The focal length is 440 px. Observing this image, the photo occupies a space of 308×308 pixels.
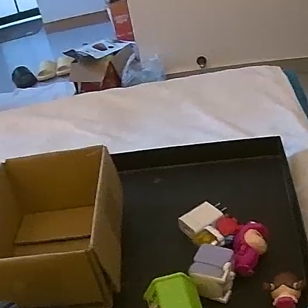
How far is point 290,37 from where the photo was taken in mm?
1777

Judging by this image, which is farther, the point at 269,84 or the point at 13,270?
the point at 269,84

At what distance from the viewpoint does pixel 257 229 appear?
1.570 feet

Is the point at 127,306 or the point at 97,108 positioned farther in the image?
the point at 97,108

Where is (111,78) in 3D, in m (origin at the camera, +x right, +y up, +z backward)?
(-0.180, 0.325, -1.835)

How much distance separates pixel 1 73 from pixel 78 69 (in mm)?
897

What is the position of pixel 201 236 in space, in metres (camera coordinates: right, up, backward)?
(0.056, -0.096, -0.502)

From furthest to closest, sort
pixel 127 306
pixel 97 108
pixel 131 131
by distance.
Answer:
1. pixel 97 108
2. pixel 131 131
3. pixel 127 306

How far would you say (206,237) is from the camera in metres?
0.497

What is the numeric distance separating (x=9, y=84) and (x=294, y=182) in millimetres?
2080

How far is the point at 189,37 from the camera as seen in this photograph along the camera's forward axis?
180.1cm

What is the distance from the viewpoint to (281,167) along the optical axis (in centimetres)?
60.9

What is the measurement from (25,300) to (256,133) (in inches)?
17.27

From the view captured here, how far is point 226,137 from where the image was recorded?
2.291 ft

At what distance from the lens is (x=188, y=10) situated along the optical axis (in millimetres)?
1734

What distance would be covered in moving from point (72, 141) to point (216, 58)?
1.201m

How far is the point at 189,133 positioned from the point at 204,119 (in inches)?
1.84

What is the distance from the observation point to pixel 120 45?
1.909 m

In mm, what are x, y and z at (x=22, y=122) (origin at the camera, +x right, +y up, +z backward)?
(-280, 72, -902)

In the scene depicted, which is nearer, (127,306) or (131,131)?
(127,306)

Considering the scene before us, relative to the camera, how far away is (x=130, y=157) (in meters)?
0.659

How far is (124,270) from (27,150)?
38.8 centimetres

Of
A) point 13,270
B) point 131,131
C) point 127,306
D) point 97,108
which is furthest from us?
point 97,108
